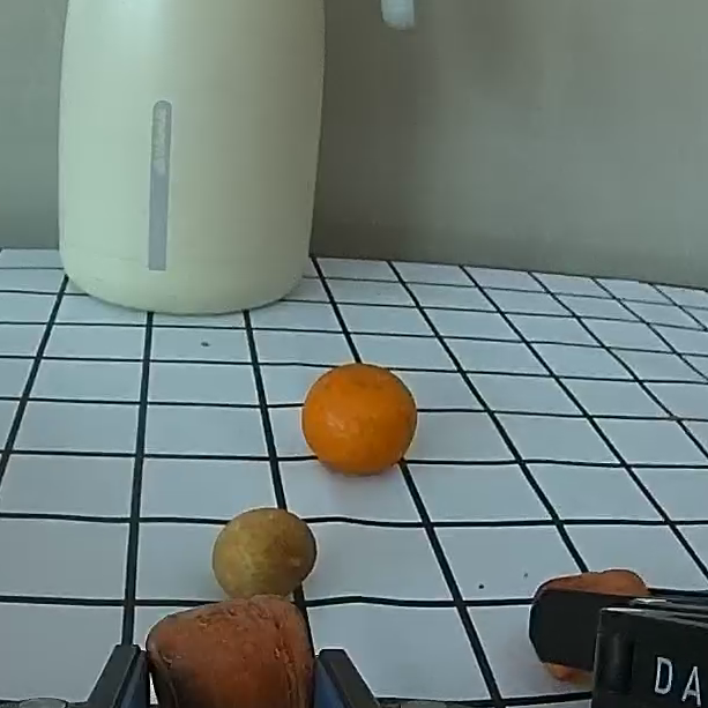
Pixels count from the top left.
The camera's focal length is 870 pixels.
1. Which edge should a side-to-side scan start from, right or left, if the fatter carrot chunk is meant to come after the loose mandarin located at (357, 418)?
right
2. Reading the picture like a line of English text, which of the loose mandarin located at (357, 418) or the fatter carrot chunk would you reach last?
the loose mandarin
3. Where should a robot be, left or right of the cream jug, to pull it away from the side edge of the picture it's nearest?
right
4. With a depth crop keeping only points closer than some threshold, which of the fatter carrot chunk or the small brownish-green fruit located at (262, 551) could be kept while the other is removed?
the fatter carrot chunk
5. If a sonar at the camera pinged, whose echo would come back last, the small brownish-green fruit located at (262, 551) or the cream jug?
the cream jug
